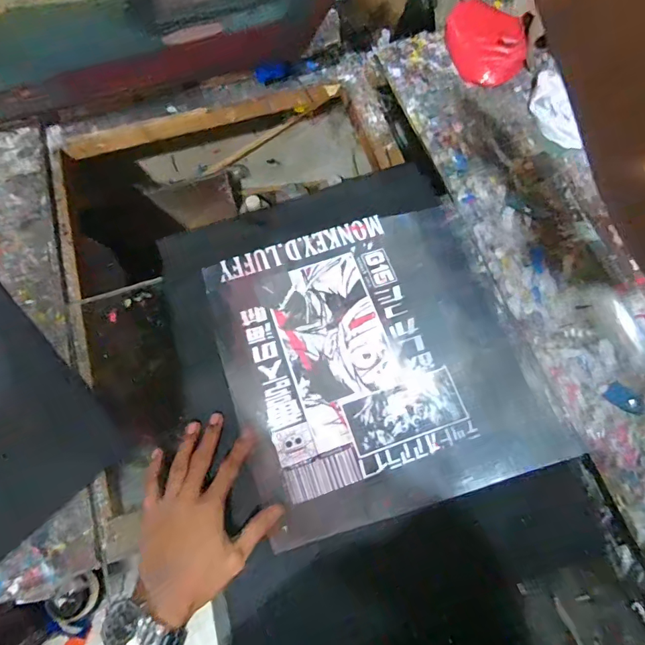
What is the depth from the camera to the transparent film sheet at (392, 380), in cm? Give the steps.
Edge pixels: (272, 545), (581, 449)
Real span parallel to the image plane ≈ 37.6 cm
Span in pixels = √((581 − 272)² + (545 − 449)²) = 324 px
Focal length ≈ 450 px
Distance from the camera = focal length × real span / span in pixels = 450 × 37.6 / 324 = 52.2 cm
